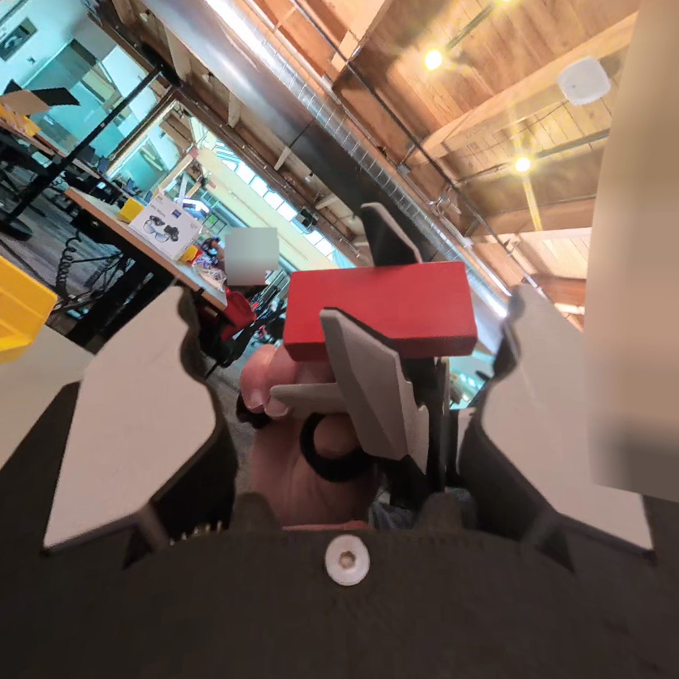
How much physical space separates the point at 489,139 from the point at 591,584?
4095 mm

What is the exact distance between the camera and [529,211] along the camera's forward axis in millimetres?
3787

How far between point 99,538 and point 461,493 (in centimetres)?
26.6

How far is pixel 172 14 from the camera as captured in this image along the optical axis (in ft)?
11.14

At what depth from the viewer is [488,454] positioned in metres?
0.07

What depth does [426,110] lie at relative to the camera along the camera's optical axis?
11.635 ft

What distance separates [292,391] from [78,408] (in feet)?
0.24

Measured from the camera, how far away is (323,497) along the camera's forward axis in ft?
0.61

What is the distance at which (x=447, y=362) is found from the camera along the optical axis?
210 millimetres

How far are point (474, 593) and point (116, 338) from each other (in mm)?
94

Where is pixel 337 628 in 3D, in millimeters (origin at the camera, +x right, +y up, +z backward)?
(0, -34, -47)

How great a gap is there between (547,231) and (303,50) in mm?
3179

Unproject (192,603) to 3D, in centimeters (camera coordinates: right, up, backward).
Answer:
(-1.8, -3.2, -4.9)

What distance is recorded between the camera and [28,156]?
3273 millimetres

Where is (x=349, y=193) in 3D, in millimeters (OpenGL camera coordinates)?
(143, 1791, -4253)

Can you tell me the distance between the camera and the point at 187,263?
6.985 ft

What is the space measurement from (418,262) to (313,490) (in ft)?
0.41

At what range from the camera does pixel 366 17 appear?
8.631ft
